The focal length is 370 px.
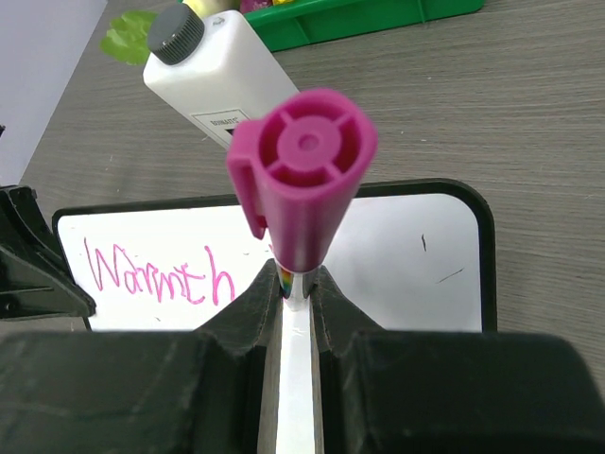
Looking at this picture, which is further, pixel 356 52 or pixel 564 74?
pixel 356 52

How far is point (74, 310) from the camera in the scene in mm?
286

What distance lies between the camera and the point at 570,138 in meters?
0.26

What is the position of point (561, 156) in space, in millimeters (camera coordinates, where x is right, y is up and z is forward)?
(184, 50, 261)

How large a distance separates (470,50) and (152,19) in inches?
13.35

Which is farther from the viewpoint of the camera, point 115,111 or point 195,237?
point 115,111

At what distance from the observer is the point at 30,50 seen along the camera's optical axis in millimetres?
671

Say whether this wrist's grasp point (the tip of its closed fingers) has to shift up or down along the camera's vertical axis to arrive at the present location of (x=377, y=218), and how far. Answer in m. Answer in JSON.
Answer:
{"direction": "up", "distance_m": 0.022}

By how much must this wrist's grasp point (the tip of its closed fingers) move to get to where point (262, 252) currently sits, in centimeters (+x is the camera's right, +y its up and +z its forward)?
(-1.9, 0.5, 4.5)

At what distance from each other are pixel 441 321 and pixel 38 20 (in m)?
0.86

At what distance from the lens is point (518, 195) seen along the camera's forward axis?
0.27 metres

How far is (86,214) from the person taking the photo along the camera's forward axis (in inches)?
10.05

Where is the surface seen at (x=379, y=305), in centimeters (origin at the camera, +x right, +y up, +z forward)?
(3.5, -3.7, 17.3)

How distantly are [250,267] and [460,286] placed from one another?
105 millimetres

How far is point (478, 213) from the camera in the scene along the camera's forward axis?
14.4cm

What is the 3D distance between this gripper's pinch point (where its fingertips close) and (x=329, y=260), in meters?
0.03

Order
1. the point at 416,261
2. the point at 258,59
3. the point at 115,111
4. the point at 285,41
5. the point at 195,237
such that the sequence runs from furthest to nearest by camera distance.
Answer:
the point at 115,111, the point at 285,41, the point at 258,59, the point at 195,237, the point at 416,261

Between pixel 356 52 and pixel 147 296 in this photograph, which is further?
pixel 356 52

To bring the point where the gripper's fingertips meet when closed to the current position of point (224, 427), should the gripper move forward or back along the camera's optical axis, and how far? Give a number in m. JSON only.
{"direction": "back", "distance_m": 0.100}

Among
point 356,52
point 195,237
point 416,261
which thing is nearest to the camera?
point 416,261

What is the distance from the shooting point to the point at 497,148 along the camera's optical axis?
11.17 inches

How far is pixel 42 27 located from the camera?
0.68 m

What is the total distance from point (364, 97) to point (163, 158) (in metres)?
0.27

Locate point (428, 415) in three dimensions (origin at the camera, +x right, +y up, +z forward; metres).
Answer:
(0.010, -0.016, 0.030)

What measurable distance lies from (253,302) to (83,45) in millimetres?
860

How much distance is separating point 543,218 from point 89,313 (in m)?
0.34

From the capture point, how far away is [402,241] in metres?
0.16
